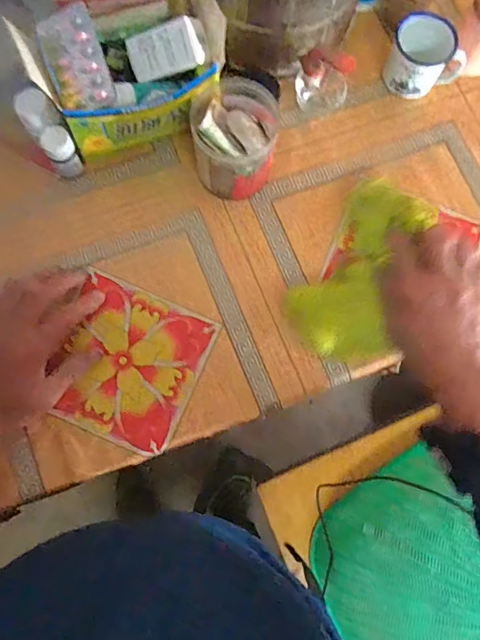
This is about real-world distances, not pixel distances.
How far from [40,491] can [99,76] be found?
0.396m

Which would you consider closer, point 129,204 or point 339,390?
point 129,204

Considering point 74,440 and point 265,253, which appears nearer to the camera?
point 74,440

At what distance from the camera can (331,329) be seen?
19.34 inches

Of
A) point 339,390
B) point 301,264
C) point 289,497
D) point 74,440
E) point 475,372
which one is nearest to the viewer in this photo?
point 475,372

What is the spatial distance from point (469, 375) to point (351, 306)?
0.136 metres

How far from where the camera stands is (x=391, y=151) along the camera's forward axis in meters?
0.541

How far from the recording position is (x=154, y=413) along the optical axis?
1.539 ft

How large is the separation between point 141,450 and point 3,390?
0.473ft

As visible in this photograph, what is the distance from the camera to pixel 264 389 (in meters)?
0.479

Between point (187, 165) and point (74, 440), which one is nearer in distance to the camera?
point (74, 440)

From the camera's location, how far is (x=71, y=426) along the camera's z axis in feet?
1.516

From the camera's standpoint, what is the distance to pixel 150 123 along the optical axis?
1.562 ft

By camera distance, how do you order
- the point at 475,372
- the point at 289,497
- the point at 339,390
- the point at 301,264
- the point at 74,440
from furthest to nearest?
1. the point at 339,390
2. the point at 289,497
3. the point at 301,264
4. the point at 74,440
5. the point at 475,372

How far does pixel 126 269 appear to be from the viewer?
0.501m

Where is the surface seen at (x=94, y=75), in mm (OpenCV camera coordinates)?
(-132, -221, 419)

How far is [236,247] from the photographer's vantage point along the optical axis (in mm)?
509

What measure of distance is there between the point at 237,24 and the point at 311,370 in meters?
0.348

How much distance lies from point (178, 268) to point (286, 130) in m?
0.204

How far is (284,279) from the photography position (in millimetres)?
507

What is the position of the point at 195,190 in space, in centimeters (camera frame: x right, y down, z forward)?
(-4.9, -14.5, 51.7)

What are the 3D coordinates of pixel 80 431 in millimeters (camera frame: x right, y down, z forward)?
(-159, 111, 463)

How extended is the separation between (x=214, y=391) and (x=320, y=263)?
180 millimetres
